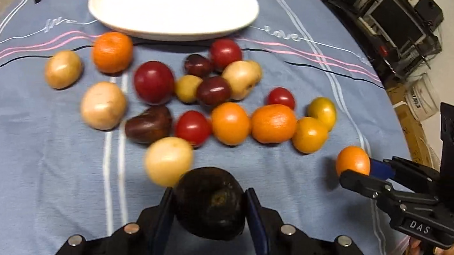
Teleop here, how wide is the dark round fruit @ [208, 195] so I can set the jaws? Width-wise, the dark round fruit @ [208, 195] comes in at 37 mm.
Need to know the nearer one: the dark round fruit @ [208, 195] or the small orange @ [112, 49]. Between the dark round fruit @ [208, 195] and the small orange @ [112, 49], the one closer to the camera is the dark round fruit.
